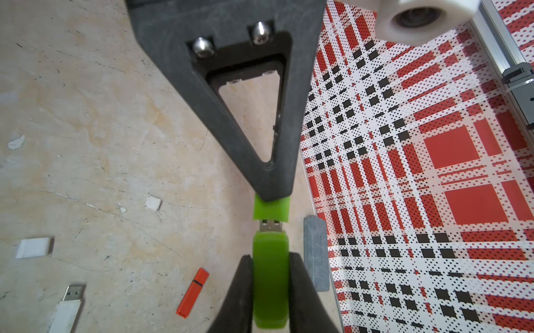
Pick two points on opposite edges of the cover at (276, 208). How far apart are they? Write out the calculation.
Real size ≈ 1.8 cm
Opposite edges: (254, 207), (289, 209)
Apparent size = √((289 − 254)² + (209 − 207)²) = 35 px
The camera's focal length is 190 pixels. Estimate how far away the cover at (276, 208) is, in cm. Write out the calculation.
Depth = focal length × real size ÷ apparent size = 190 × 1.8 ÷ 35 = 9.8 cm
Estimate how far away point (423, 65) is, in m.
0.431
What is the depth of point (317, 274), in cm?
44.1
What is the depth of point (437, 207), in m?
0.416
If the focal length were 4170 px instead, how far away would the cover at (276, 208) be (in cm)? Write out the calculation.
Depth = focal length × real size ÷ apparent size = 4170 × 1.8 ÷ 35 = 214.5 cm
